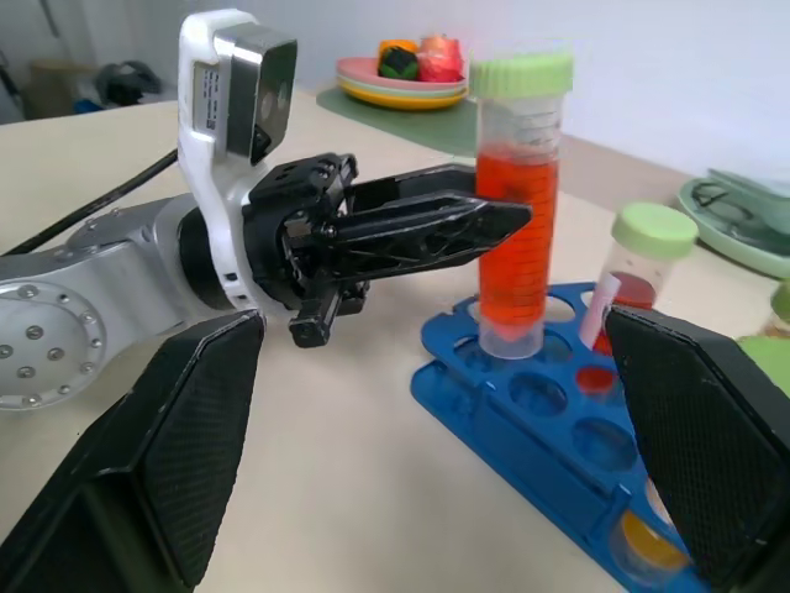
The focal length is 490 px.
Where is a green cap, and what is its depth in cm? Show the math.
Pixel: (654, 231)
Endpoints: (617, 215), (692, 248)
Size in pixels = sqrt((692 - 617)^2 + (248 - 215)^2) = 82 px
Physical size ≈ 3.3 cm
Depth = focal length * physical size / size in pixels = 490 * 3.3 / 82 = 19.7 cm
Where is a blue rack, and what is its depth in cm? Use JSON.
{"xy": [561, 444], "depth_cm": 20.2}
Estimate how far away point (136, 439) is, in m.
0.059
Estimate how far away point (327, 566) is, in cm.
20.0
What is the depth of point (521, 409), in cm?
21.6
